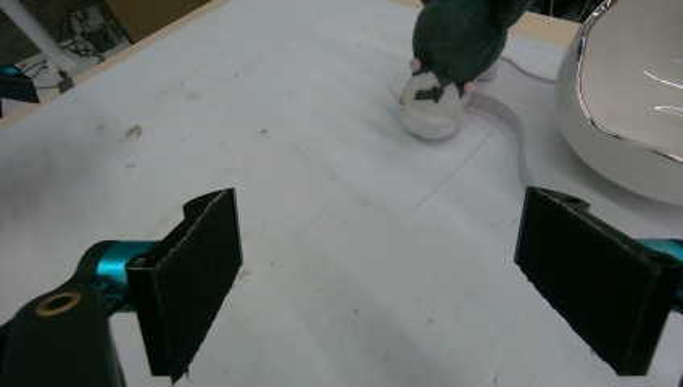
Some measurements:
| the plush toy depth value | 9 in |
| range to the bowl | 9 in |
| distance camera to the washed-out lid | No washed-out lid in this image |
